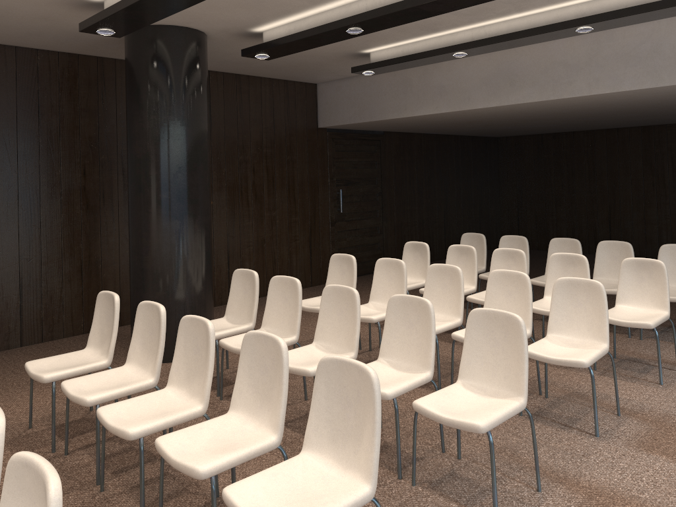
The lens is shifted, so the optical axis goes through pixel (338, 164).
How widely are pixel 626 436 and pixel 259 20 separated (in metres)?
4.33

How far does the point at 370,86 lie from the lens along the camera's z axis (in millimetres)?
8318

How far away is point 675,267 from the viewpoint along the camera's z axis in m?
5.84

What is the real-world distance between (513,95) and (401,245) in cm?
444

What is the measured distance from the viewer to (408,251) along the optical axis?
6795 mm

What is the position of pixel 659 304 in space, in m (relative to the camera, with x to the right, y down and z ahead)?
(2.69, 1.17, 4.84)

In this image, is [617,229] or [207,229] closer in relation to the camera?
[207,229]

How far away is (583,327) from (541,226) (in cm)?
848

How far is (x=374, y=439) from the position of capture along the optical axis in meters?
2.27

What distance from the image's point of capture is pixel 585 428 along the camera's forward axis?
12.3 ft

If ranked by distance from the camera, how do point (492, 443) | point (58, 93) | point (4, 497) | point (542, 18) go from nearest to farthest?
point (4, 497) → point (492, 443) → point (542, 18) → point (58, 93)

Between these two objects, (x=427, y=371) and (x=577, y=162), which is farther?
(x=577, y=162)

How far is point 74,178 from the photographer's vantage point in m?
6.46

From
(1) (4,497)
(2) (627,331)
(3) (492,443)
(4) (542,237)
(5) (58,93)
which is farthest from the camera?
(4) (542,237)

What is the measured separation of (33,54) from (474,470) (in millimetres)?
5784

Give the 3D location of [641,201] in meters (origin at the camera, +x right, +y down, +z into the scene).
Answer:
(5.66, 0.69, 10.80)

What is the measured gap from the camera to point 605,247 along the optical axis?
6323 millimetres

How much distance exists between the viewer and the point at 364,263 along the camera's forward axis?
9.81m

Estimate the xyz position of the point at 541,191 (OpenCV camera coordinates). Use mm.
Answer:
(4294, 582, 12198)

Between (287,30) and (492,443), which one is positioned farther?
(287,30)

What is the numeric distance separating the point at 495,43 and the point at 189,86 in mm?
2973

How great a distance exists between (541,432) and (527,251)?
3.41 metres

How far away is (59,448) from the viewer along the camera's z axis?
368 cm
